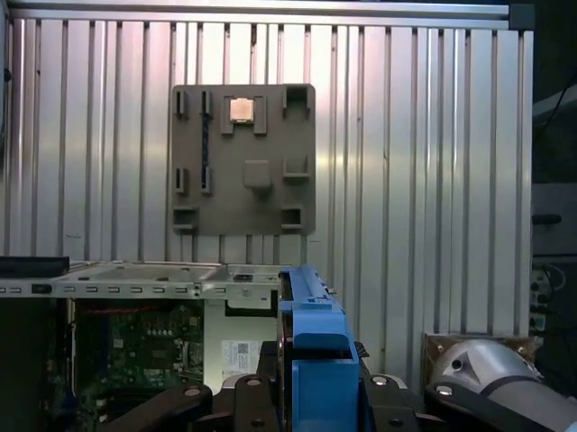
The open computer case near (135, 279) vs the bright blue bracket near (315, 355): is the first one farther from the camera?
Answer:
Yes
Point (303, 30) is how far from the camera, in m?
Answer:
Around 0.524 m
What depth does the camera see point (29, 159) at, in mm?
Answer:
Around 523 mm
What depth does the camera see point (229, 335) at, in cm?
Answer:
Around 36.5 cm
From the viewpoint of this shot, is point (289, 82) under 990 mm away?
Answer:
Yes
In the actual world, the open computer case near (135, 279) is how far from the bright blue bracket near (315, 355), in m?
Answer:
Around 0.302 m
